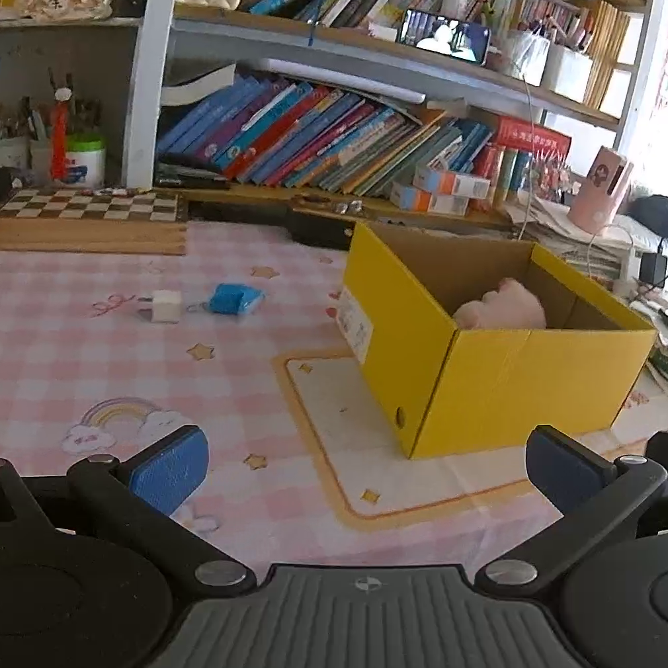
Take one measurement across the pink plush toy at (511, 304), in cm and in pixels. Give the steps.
Real size ≈ 8.4 cm
Endpoints: (463, 304), (540, 304)
Size in the image = 540 − 463 = 77 px
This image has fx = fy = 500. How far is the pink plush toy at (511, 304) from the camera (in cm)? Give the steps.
Distance = focal length × real size ÷ size in the image = 500 × 8.4 ÷ 77 = 54.5 cm
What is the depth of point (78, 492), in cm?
7.8
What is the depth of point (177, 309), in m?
0.46
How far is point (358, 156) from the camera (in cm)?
86.3
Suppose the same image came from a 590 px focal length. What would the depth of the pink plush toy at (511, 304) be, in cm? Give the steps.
Distance = focal length × real size ÷ size in the image = 590 × 8.4 ÷ 77 = 64.4 cm
